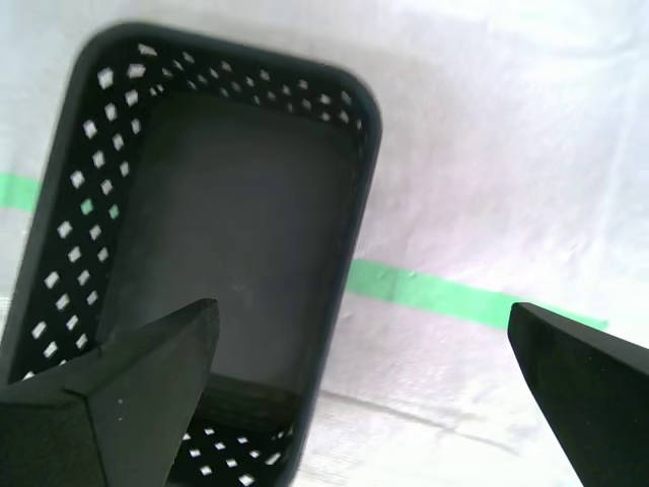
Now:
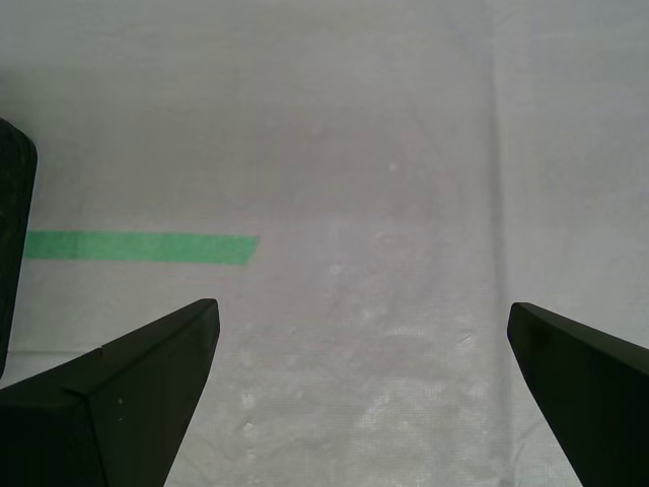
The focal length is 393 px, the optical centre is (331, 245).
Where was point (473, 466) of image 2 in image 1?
out of view
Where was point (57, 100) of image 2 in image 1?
[391, 100]
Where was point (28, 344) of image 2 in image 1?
[330, 386]
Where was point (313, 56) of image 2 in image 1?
out of view
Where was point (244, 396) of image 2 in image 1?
out of view
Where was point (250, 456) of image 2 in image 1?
out of view
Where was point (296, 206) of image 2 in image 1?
out of view
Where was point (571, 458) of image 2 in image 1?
on the gripper
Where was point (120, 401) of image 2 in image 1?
on the gripper
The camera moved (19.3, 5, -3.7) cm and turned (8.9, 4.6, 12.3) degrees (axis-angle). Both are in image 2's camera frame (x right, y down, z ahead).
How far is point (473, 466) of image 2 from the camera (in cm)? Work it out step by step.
Match in image 1: out of view, so can't triangulate
Depth ≈ 24.6 cm
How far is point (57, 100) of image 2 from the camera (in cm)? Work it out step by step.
Match in image 1: (391, 100)
Lens distortion: small
Without the rotation = (391, 100) rotated by (-8.9, -4.6, -12.3) degrees = (333, 161)
Shift in x = 333 - 57 = 276 px
Pixels from centre = 333 - 331 = 2 px
Depth = (focal length × move right - pixels from centre × move ahead) / shift = (393 × 19.3 - 2 × (-3.7)) / 276 = (7584.9 - (-7.4)) / 276 = 7592.3 / 276 = 27.5 cm
